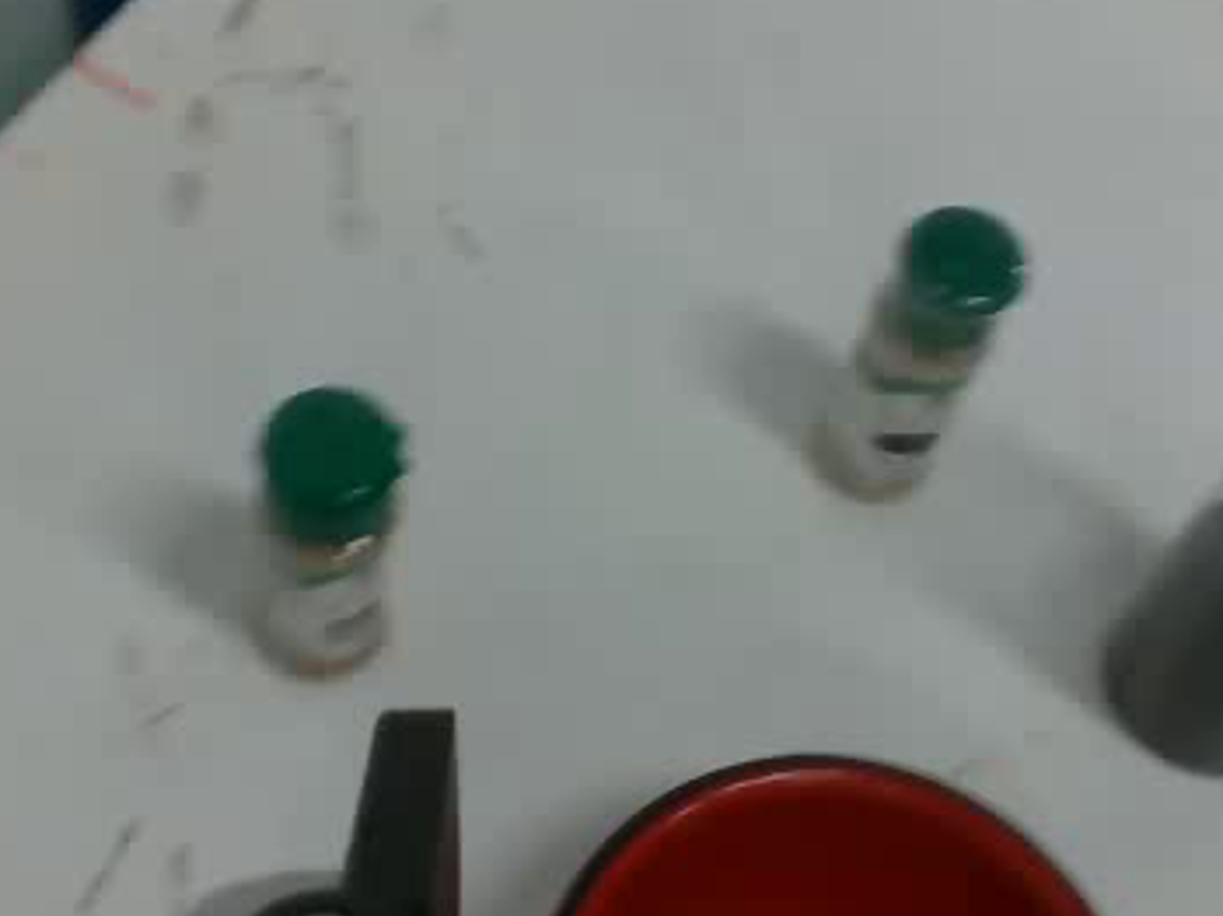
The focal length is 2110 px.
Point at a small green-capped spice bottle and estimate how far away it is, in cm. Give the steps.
Pixel: (962, 270)
Edge pixels: (867, 327), (970, 378)
Size in pixels = sqrt((970 - 867)**2 + (378 - 327)**2) = 115 px
Physical size ~ 3.3 cm
Distance from the camera = focal length * physical size / size in pixels = 2110 * 3.3 / 115 = 60.5 cm
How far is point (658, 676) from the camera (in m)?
0.62
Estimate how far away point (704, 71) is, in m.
0.74
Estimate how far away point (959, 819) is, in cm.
54.6
